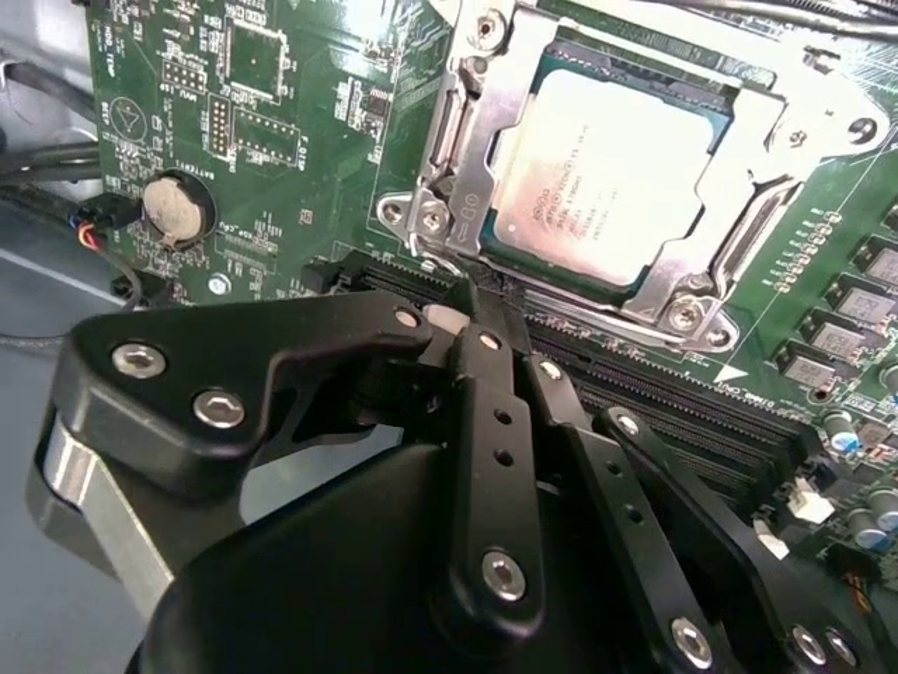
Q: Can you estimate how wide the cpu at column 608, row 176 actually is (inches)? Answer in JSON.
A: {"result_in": 1.7}
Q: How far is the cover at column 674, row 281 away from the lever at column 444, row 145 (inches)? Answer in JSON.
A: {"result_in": 2.6}
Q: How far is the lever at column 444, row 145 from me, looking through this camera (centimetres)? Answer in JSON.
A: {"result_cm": 13.5}
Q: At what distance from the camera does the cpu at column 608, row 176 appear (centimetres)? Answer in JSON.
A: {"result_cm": 12.7}
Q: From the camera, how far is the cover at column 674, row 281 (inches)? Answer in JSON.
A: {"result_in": 5.4}
